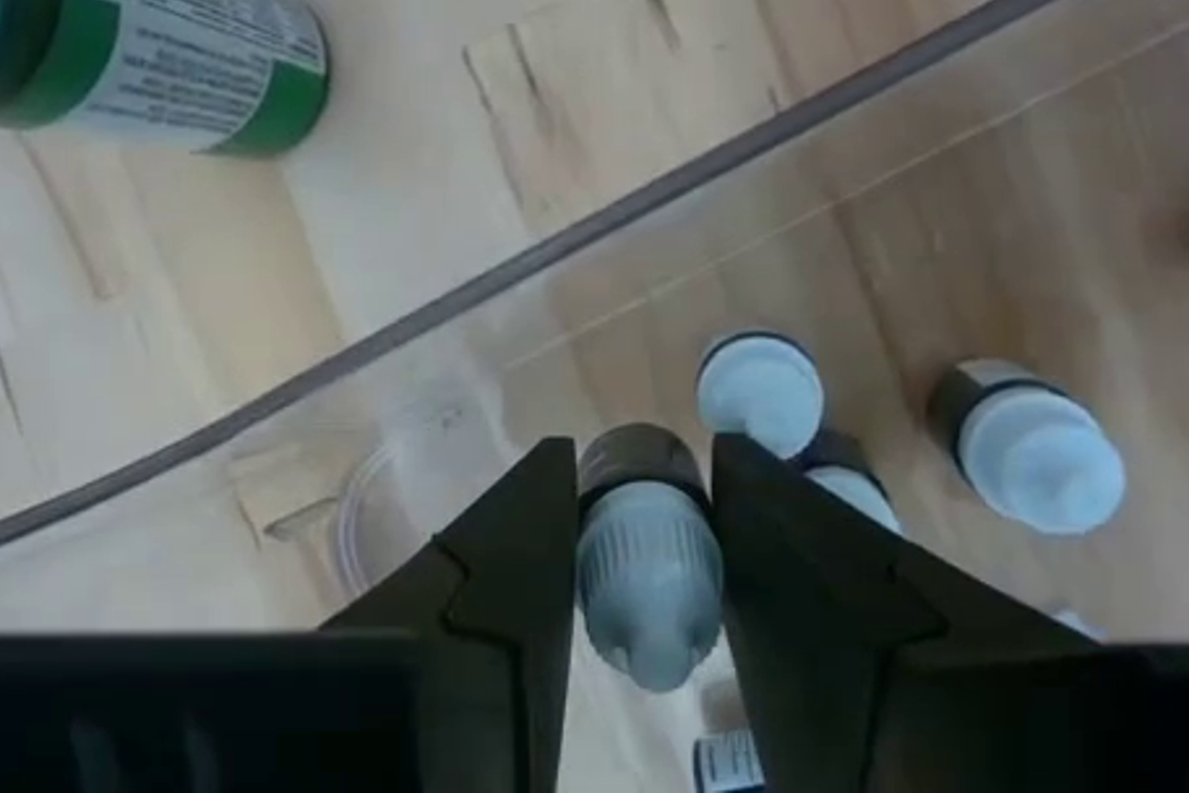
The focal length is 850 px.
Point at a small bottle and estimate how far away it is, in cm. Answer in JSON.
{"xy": [1041, 463], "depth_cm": 10.8}
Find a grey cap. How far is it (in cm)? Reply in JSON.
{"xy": [647, 556], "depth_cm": 9.1}
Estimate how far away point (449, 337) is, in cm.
16.9
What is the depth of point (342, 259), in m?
0.172
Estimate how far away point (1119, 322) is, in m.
0.142
